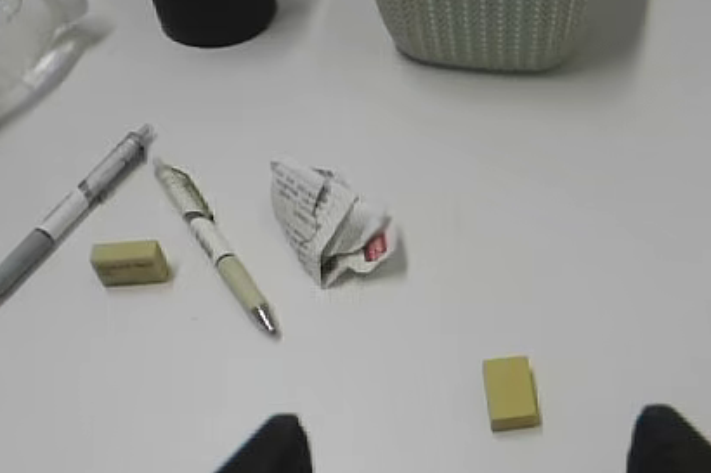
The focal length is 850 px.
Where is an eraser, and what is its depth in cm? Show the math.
Location: (510, 392)
Opposite edges: (506, 358), (516, 430)
Apparent size = √((516 − 506)² + (430 − 358)²) = 73 px
True size ≈ 3.4 cm
Depth = focal length × true size / apparent size = 850 × 3.4 / 73 = 39.6 cm
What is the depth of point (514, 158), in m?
0.487
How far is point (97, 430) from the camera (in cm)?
38.4
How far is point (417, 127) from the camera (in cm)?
50.6
